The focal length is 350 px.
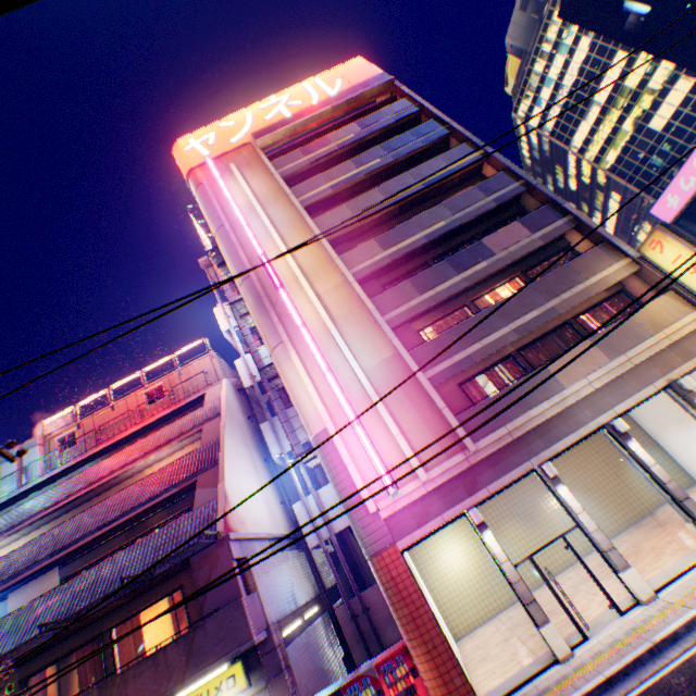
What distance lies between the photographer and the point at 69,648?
462 inches

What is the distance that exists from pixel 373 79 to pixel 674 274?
69.9 ft

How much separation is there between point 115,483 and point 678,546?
24.2 meters

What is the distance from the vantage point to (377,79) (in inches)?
921

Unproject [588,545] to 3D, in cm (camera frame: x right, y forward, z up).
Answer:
(1139, 1645, -933)

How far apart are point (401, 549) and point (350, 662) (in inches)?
318

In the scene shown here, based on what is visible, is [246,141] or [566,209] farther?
[246,141]

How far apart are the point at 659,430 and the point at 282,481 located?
1980 cm

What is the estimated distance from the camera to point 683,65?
38.9 metres

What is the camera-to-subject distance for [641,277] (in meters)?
14.5

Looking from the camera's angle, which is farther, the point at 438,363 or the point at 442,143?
the point at 442,143

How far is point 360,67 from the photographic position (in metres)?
25.4

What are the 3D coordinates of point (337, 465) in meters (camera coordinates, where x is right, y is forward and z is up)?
(-0.38, 12.70, -4.30)

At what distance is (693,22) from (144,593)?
6565 cm

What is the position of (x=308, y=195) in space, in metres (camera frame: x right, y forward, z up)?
(-2.24, 19.66, 8.63)

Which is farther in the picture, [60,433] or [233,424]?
[60,433]

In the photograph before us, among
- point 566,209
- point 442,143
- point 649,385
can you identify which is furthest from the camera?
point 442,143

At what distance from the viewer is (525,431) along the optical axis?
12.1 meters

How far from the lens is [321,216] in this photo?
61.2 feet

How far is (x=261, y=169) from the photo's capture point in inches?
858

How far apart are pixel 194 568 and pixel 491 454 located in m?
10.5

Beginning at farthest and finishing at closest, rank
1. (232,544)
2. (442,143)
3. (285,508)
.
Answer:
(442,143), (285,508), (232,544)

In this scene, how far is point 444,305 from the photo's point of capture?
16.5 m
